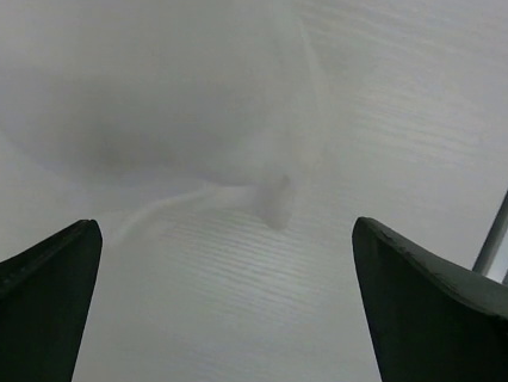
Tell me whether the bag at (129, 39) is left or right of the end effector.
The bag at (129, 39)? left.
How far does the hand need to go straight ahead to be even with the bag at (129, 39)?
About 4.5 in along the axis.
